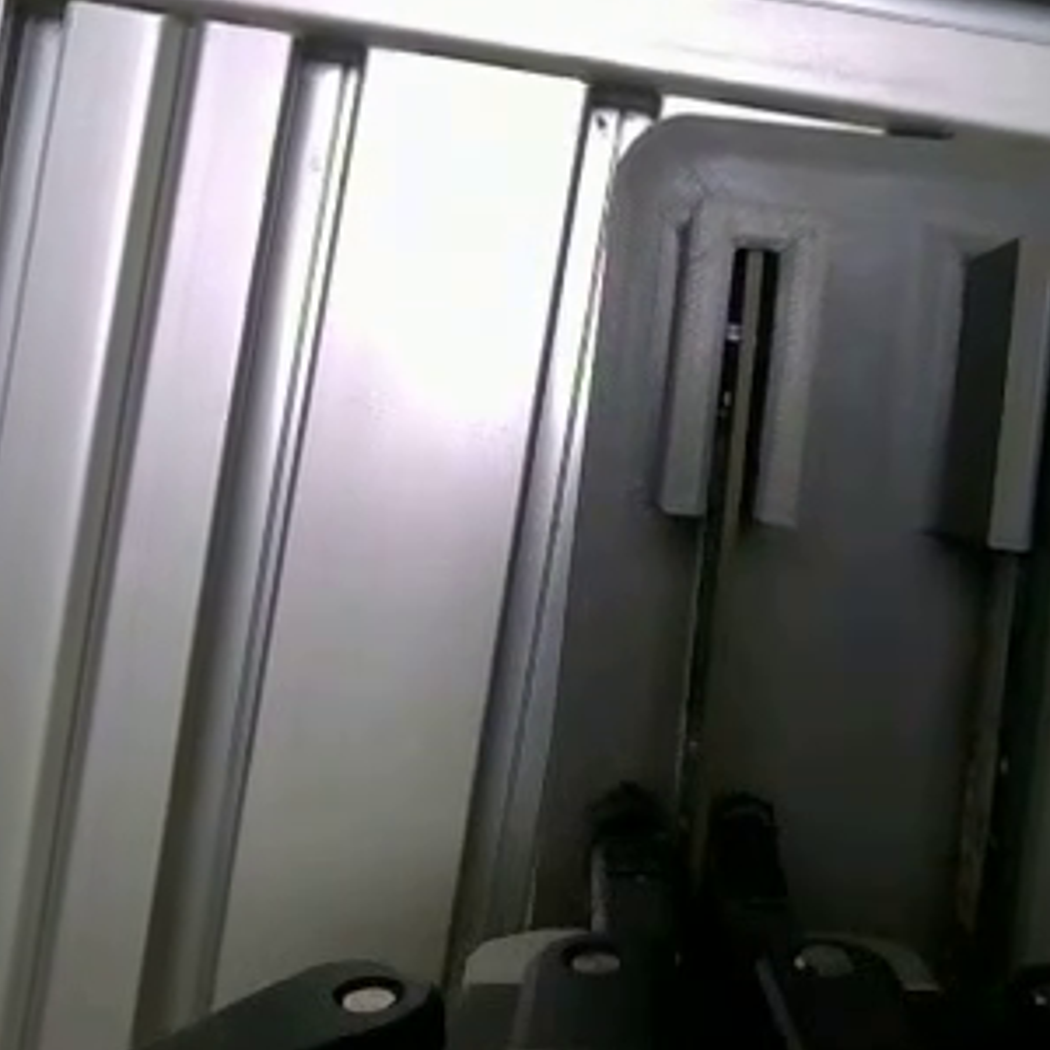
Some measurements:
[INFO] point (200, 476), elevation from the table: 0.0 cm
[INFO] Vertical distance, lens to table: 18.2 cm
